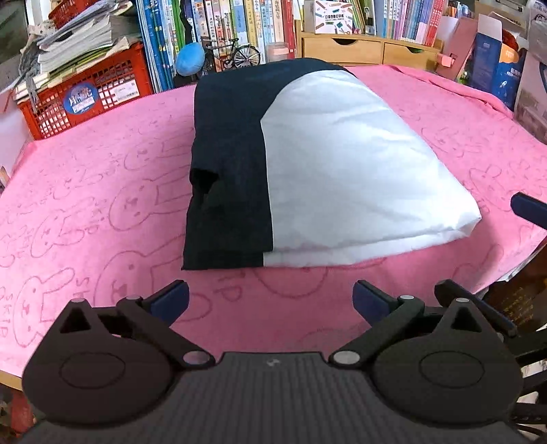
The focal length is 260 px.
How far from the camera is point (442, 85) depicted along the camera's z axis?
479 mm

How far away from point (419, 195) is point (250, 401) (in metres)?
0.179

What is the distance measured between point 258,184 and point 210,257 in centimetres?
5.9

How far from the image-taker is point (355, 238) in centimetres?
16.3

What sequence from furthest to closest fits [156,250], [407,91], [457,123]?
[407,91], [457,123], [156,250]

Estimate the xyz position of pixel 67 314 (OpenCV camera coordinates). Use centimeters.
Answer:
(-7.7, 3.5, 6.8)

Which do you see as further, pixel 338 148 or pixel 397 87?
pixel 397 87

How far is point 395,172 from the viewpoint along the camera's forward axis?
7.10 inches

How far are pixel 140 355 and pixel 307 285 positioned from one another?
0.127 m

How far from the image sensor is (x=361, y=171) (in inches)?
7.23

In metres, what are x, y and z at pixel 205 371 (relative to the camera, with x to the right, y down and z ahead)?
(-0.017, 0.038, 0.056)

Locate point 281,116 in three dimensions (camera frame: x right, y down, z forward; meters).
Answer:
(0.009, -0.095, 0.214)

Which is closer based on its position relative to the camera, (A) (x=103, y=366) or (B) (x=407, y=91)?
(A) (x=103, y=366)

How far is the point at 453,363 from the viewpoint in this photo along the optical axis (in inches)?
1.89

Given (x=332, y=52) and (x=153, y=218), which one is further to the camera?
(x=332, y=52)

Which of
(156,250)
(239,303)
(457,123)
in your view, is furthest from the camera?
(457,123)

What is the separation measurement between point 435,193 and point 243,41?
578 mm

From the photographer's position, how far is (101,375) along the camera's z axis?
1.78 inches

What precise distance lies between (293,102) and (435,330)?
8.71 inches

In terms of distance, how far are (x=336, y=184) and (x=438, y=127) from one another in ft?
0.943

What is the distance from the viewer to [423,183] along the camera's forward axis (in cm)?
17.3

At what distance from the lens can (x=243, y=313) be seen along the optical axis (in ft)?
0.515

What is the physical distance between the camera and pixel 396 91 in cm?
42.5
